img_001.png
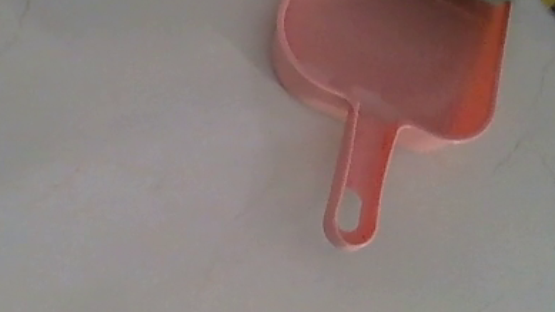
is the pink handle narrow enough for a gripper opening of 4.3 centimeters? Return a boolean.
True

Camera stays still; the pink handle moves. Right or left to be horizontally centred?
left

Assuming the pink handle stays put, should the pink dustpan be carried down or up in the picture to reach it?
down

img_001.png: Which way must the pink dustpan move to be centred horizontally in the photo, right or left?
left

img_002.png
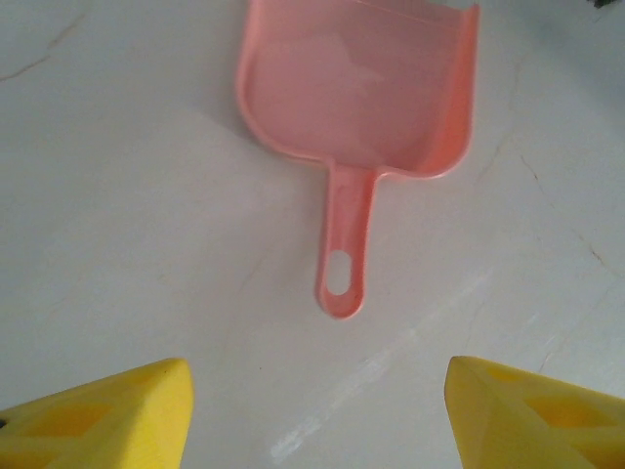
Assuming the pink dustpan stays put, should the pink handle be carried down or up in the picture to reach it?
up

